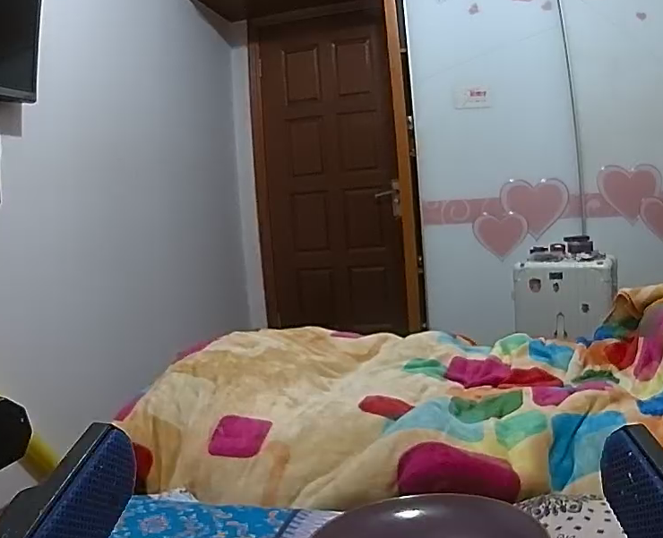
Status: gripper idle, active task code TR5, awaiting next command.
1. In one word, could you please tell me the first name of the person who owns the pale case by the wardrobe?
Unknown
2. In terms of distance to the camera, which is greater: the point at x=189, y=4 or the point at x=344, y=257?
the point at x=344, y=257
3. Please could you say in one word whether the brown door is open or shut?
Shut
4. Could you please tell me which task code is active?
Task code TR5
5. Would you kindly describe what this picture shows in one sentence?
A bedroom with a colourful patterned blanket bunched up in front, a brown panelled door, a pale case with small items on top, and white panels decorated with pink hearts.
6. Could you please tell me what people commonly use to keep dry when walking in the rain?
An umbrella or raincoat
